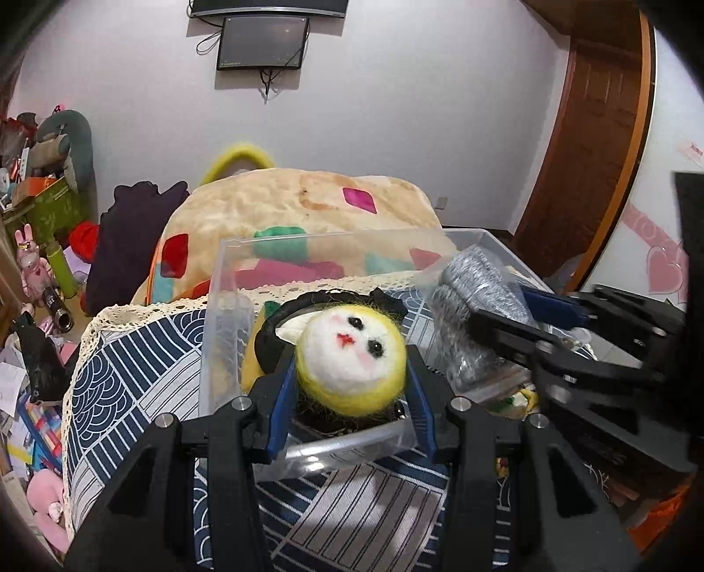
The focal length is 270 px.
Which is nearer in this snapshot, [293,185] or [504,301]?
[504,301]

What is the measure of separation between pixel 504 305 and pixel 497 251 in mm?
134

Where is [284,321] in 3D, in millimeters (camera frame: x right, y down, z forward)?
(-39, 21, 149)

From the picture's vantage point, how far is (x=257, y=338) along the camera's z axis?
140 mm

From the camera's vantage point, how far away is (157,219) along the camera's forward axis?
19.35 inches

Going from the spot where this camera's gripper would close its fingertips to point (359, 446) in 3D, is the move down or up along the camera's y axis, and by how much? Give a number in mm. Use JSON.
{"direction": "down", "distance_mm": 28}

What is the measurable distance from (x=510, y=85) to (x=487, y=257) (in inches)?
77.86

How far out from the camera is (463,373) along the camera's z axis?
0.12 meters

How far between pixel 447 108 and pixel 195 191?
1.44m

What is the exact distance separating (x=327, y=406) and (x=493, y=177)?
2118 millimetres

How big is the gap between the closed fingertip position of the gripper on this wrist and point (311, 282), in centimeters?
11.6

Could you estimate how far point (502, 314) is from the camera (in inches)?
4.98

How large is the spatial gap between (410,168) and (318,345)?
162.7cm

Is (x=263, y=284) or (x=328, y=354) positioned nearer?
(x=328, y=354)

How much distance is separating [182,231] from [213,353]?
469mm

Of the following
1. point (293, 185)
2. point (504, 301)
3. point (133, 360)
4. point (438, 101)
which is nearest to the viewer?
point (504, 301)

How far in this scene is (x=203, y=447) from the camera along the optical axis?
6.1cm

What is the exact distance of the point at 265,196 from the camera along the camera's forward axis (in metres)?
0.56

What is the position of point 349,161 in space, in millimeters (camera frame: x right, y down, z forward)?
(-19, -674, 1383)

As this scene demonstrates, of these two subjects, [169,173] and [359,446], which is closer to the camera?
[359,446]

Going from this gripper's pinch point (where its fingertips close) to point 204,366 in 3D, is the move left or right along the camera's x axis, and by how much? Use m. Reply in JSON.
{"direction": "left", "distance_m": 0.065}

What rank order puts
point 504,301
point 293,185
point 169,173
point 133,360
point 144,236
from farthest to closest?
point 169,173 → point 293,185 → point 144,236 → point 133,360 → point 504,301

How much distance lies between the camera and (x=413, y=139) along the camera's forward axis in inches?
54.52

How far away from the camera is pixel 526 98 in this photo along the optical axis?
1.30 m

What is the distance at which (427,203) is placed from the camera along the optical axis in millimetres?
775

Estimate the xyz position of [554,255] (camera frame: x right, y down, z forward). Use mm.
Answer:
(1572, -225, 1674)

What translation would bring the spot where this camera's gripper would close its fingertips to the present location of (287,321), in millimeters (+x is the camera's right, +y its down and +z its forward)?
(-36, -13, 19)
